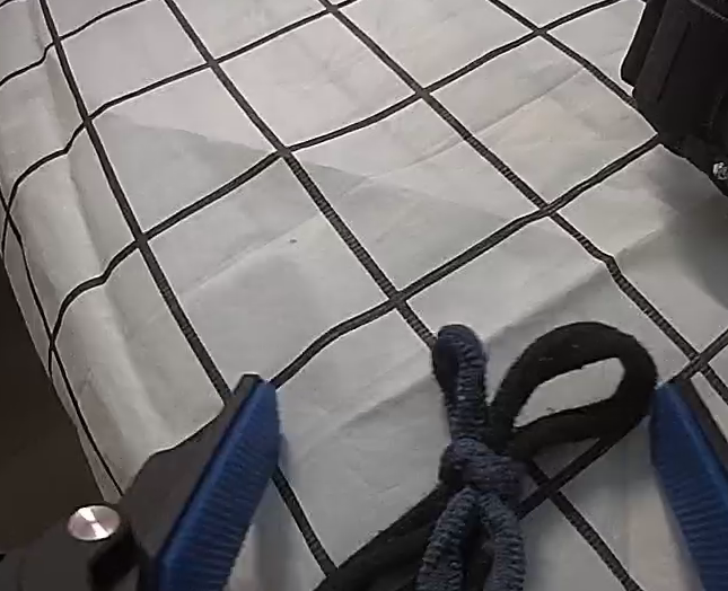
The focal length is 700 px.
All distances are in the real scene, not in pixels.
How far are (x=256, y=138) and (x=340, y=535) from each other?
0.314 feet

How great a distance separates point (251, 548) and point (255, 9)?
151mm

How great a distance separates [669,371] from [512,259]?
0.039 metres

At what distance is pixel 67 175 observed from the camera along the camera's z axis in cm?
17.0

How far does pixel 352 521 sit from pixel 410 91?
10.5cm

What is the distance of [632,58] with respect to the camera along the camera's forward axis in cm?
13.5

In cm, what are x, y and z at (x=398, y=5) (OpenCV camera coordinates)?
(0.9, -8.3, 18.7)

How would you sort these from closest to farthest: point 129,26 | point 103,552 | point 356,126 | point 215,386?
point 103,552
point 215,386
point 356,126
point 129,26

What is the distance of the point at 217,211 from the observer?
0.154 meters

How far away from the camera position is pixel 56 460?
3.100ft

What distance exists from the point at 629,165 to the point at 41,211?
0.147 metres

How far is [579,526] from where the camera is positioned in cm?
11.2

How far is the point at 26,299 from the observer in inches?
6.71

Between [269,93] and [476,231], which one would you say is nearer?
[476,231]

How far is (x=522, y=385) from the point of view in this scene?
0.119m

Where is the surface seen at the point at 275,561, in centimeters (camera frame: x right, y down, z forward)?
(-1.6, 4.7, 11.5)

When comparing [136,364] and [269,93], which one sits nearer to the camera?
[136,364]

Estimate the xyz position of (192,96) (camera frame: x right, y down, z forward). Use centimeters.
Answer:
(-4.7, -5.2, 17.6)

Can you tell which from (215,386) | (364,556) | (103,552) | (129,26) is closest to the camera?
(103,552)

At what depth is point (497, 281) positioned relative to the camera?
0.137m

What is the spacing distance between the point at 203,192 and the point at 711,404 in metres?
0.119

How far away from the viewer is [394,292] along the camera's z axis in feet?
0.454

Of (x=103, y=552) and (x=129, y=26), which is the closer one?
(x=103, y=552)
